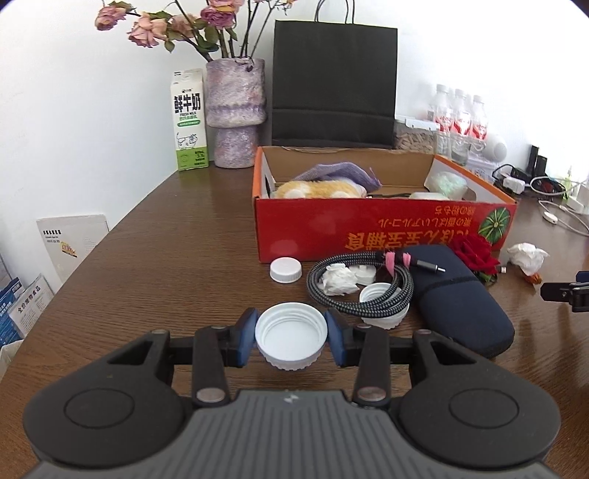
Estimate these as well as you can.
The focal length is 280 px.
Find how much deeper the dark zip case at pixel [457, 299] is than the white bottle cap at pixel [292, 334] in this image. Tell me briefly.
Something like 55 millimeters.
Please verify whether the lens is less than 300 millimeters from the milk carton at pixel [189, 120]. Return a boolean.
False
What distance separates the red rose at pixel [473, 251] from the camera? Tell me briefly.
Approximately 238 millimeters.
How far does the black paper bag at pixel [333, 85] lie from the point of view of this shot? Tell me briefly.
477 millimeters or so.
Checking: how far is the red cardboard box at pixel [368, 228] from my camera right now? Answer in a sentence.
Its depth is about 260 millimeters.
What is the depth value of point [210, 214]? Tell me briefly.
Depth: 376 millimeters.
